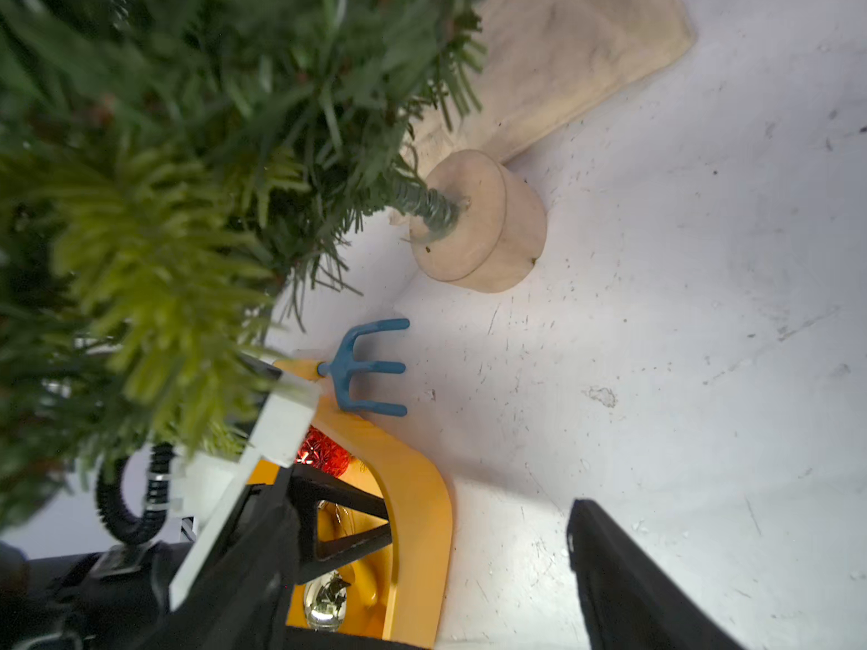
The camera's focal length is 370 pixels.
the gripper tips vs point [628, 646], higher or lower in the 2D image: Higher
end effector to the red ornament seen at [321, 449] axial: 18.0 cm
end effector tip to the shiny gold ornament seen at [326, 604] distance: 28.5 cm
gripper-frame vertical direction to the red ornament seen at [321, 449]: Down
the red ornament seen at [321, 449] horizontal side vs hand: Left
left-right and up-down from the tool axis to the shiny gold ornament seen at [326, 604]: 8.6 cm left / 24.8 cm down
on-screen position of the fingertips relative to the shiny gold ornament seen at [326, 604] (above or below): Above
